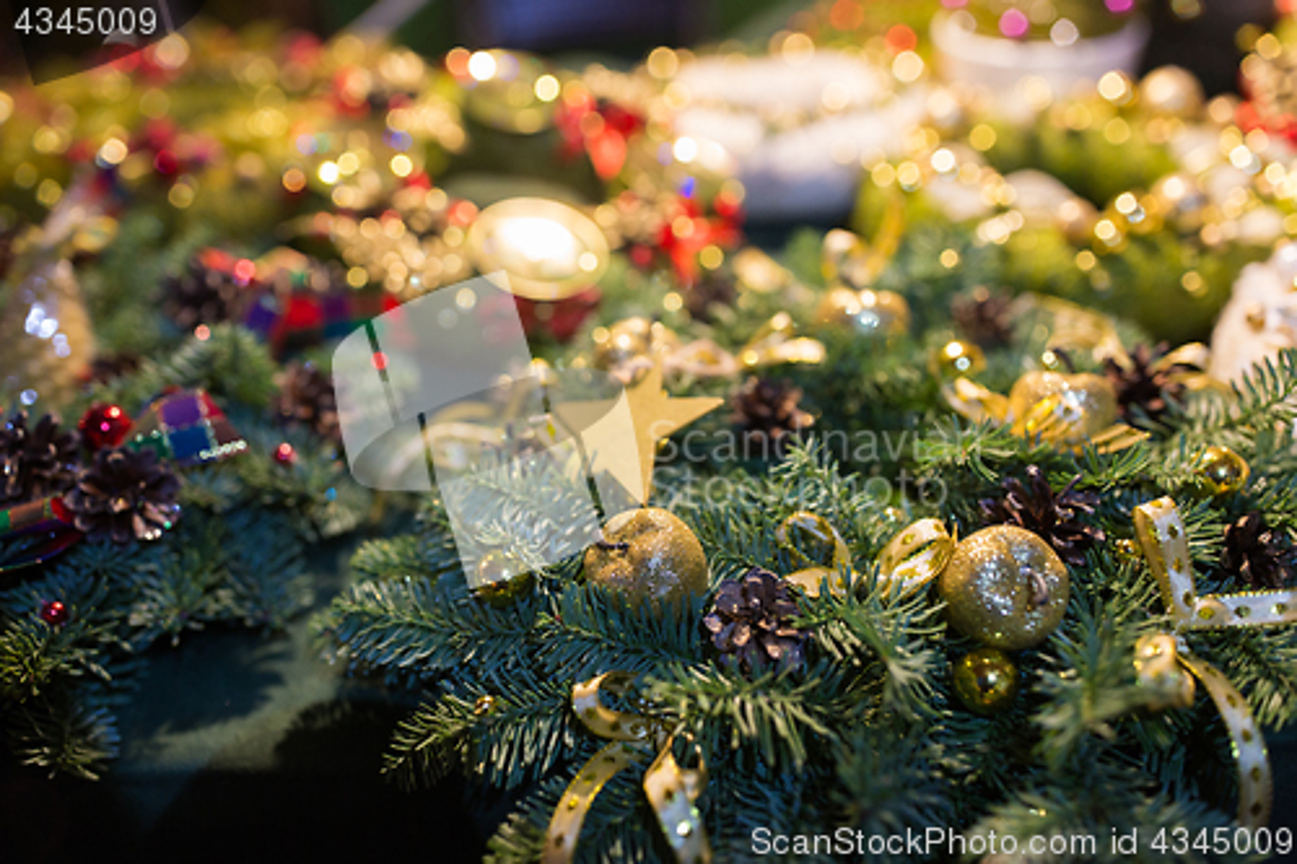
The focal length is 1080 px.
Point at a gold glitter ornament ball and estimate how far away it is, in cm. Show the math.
Position in the image: (1005, 587)
Opposite edges: (948, 564), (1064, 611)
Size in the image = √((1064 - 948)² + (611 - 564)²) = 125 px
Real size ≈ 4.4 cm
Depth = focal length · real size / size in the image = 1080 · 4.4 / 125 = 38.0 cm
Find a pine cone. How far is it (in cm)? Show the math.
Position in the image: (1046, 515)
Opposite edges: (984, 499), (1103, 538)
Size in the image = √((1103 - 984)² + (538 - 499)²) = 125 px
Real size ≈ 4.7 cm
Depth = focal length · real size / size in the image = 1080 · 4.7 / 125 = 40.6 cm
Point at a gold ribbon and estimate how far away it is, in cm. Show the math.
Position in the image: (725, 361)
Opposite edges: (610, 372), (818, 341)
Size in the image = √((818 - 610)² + (372 - 341)²) = 210 px
Real size ≈ 9.8 cm
Depth = focal length · real size / size in the image = 1080 · 9.8 / 210 = 50.4 cm
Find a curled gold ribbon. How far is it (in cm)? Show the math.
Position in the image: (1036, 419)
Opposite edges: (942, 393), (1147, 437)
Size in the image = √((1147 - 942)² + (437 - 393)²) = 210 px
Real size ≈ 8.5 cm
Depth = focal length · real size / size in the image = 1080 · 8.5 / 210 = 43.7 cm
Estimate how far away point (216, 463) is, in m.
0.514
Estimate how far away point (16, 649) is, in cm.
42.7
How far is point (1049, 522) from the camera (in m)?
0.403
